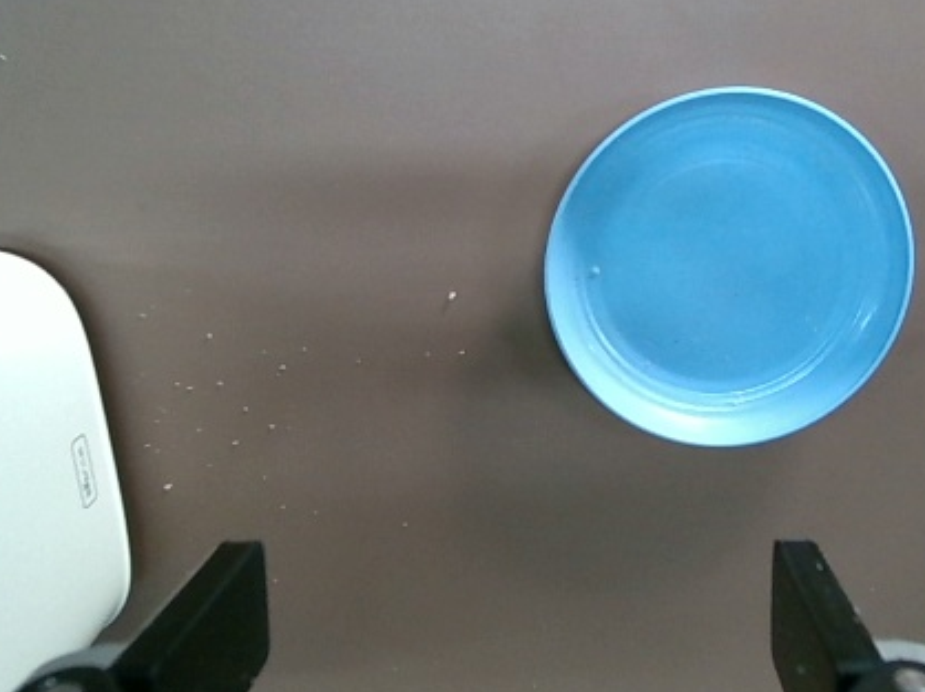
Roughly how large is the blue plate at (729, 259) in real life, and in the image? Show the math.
Physical size ≈ 19.7 cm
Edge pixels: (562, 350), (894, 184)
Apparent size = √((894 − 562)² + (350 − 184)²) = 371 px
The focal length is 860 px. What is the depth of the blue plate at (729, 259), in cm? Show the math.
Depth = focal length × physical size ÷ apparent size = 860 × 19.7 ÷ 371 = 45.7 cm
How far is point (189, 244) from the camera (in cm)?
45.9
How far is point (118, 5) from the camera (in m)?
0.43
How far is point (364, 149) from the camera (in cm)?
45.4
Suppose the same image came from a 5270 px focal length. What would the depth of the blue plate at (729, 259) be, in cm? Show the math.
Depth = focal length × physical size ÷ apparent size = 5270 × 19.7 ÷ 371 = 279.8 cm
